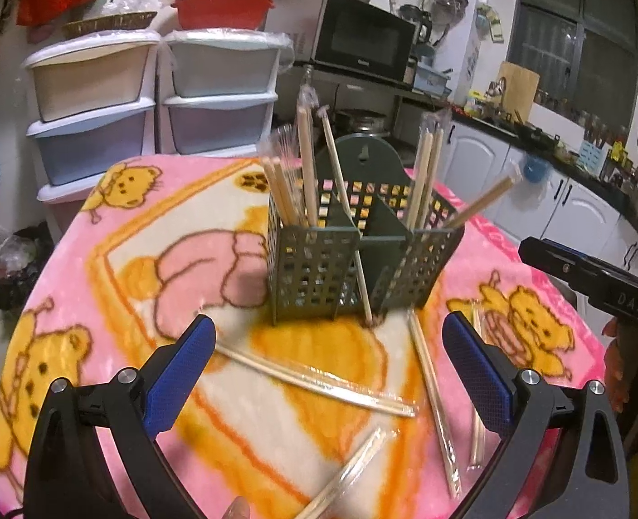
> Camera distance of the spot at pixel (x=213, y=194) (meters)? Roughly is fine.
Approx. 0.43 m.
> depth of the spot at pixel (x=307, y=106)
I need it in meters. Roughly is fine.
Approx. 0.14 m.
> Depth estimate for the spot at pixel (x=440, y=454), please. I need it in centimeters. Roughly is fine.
Approx. 17 cm.
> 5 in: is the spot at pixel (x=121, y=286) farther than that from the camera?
Yes.
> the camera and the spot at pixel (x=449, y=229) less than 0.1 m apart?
No.
